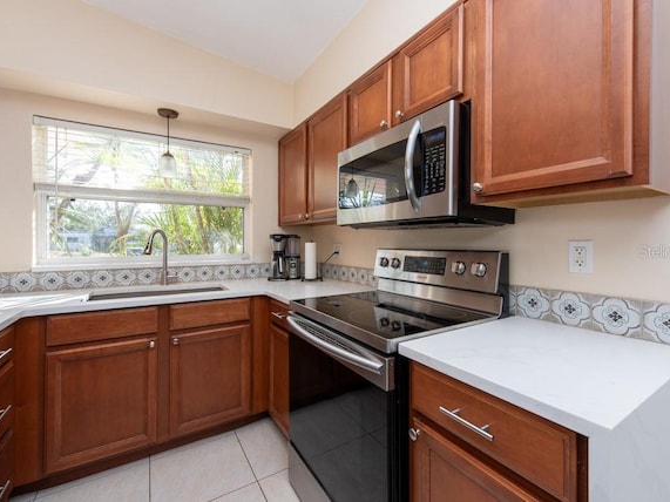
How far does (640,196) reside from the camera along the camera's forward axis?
982 mm

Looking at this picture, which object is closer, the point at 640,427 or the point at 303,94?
the point at 640,427

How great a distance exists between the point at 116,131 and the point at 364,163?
5.85 ft

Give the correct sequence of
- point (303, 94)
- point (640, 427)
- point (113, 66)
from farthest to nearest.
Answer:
point (303, 94), point (113, 66), point (640, 427)

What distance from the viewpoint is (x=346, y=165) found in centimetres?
172

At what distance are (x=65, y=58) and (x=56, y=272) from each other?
4.09ft

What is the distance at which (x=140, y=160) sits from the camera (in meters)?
2.28

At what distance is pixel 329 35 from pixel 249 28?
1.67 feet

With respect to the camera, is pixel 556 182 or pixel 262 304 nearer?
pixel 556 182

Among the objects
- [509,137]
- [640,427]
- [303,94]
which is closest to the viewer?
[640,427]

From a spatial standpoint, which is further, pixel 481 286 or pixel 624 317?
pixel 481 286

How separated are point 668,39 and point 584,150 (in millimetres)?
355

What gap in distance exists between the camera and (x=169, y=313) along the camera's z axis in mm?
1758

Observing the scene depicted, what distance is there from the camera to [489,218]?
1.25 meters

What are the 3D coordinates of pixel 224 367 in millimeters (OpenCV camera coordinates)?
(-667, 706, 1923)

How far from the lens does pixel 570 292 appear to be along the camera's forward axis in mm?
1154

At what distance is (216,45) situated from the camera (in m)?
2.16

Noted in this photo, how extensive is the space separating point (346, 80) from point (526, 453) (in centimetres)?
197

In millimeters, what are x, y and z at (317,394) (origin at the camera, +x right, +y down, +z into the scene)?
(-75, 611, 1354)

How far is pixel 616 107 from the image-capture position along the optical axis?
795 millimetres

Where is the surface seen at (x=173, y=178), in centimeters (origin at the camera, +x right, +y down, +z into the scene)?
(-121, -54, 238)

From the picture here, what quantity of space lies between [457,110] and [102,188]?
2243 mm

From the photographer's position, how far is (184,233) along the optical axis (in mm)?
2441
